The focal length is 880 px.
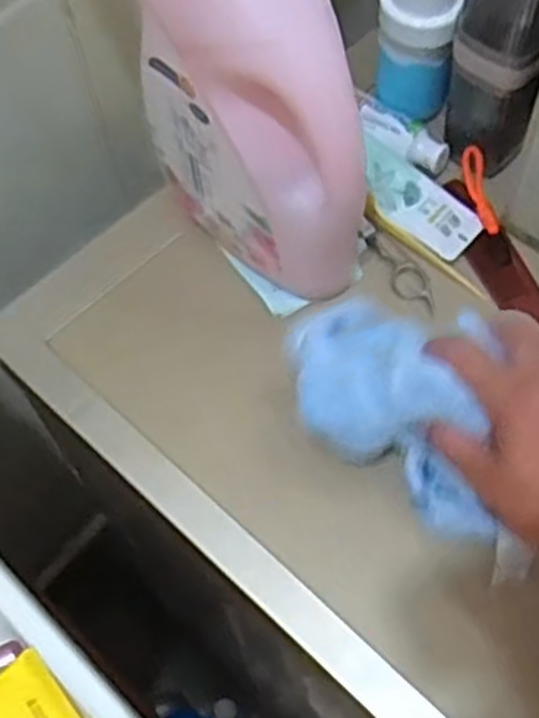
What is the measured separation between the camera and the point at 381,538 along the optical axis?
0.523 m

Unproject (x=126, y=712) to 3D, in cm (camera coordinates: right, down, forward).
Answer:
(-8.2, 20.2, 48.7)

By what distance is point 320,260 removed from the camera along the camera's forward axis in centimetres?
58.1

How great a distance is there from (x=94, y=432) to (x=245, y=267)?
0.523 ft

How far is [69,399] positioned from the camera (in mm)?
596

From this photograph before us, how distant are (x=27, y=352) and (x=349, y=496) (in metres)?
0.241

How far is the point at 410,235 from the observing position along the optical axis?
2.121 ft

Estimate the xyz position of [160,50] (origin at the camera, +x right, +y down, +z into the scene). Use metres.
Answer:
(-0.059, -0.170, 0.524)

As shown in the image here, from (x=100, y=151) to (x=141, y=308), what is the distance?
0.917 feet

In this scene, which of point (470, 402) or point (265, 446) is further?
point (265, 446)

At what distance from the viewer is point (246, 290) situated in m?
0.635

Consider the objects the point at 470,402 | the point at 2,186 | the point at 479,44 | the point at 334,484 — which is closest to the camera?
the point at 470,402

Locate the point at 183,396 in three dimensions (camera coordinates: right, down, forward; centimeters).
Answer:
(-5.7, 2.6, 60.1)

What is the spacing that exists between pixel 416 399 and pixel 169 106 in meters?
0.234

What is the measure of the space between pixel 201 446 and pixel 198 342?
8.1 centimetres

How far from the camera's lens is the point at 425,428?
0.515 m

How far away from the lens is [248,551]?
0.533 meters

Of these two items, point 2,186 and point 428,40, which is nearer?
point 428,40

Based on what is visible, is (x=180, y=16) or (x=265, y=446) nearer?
(x=180, y=16)

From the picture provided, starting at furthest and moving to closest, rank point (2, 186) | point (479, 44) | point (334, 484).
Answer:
point (2, 186) > point (479, 44) > point (334, 484)

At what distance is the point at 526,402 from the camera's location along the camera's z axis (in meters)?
0.465

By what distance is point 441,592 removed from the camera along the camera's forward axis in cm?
49.9

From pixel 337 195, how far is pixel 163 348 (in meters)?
0.169
